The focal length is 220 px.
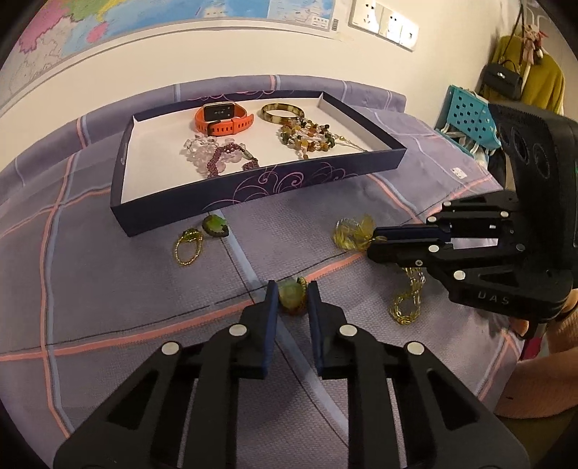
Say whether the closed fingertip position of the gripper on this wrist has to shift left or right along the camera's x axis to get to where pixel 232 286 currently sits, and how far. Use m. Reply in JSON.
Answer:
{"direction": "left", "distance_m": 0.035}

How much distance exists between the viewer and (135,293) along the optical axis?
11.1 centimetres

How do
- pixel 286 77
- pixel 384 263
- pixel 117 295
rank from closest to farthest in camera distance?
pixel 117 295
pixel 384 263
pixel 286 77

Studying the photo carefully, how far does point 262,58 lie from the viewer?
29.8 cm

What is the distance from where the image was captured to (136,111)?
0.777ft

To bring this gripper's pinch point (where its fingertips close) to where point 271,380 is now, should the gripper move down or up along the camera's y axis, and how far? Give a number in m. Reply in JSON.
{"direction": "down", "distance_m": 0.042}

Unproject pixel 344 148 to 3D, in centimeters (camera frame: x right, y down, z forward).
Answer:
(6.6, -10.4, 25.4)

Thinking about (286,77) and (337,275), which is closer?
(337,275)

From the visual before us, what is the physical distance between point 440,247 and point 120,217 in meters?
0.211

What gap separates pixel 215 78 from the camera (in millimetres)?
284

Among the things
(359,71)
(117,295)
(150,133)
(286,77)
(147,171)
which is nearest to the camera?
(117,295)

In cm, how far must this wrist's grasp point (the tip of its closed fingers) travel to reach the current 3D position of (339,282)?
3.3

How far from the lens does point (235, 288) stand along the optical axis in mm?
127

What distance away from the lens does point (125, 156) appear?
160mm

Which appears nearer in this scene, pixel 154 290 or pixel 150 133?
pixel 154 290

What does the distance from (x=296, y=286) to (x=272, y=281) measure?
0.015 meters

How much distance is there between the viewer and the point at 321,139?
0.249 m

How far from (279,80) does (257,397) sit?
427 millimetres

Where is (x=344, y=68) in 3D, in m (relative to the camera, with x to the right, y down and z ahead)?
(0.118, -0.360, 0.379)

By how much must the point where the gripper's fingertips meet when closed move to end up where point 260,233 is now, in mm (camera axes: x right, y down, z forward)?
(-21, -34, 25)

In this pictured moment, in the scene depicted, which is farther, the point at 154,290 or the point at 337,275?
the point at 337,275

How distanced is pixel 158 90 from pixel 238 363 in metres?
0.369

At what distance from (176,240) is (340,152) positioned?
19.8cm

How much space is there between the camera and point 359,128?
0.920 ft

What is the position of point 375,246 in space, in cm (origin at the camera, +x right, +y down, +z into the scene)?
(5.9, 1.0, 14.8)

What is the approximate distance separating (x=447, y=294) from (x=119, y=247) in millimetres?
255

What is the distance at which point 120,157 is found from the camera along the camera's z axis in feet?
0.489
